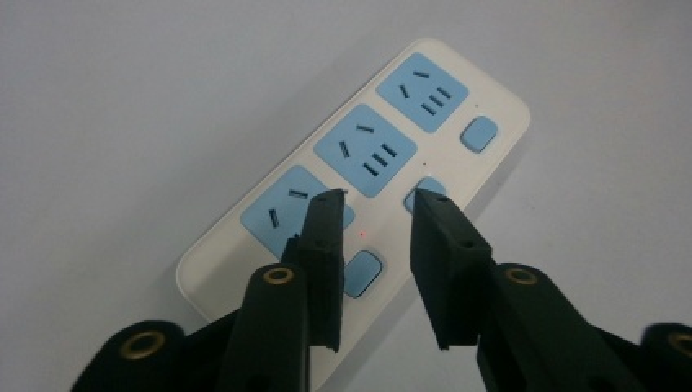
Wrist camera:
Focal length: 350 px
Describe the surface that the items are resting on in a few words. A plain, light grey surface
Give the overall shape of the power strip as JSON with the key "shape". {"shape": "elongated rectangle with rounded corners"}
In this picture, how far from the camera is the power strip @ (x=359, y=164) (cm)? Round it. 15 cm
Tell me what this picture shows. A black two-fingered gripper is held over a white power strip with light blue socket panels and buttons, lying on a plain light grey surface.
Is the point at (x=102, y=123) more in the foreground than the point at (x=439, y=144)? no
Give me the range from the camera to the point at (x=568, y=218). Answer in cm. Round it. 18 cm
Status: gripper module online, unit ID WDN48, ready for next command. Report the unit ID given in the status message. The unit ID is WDN48.
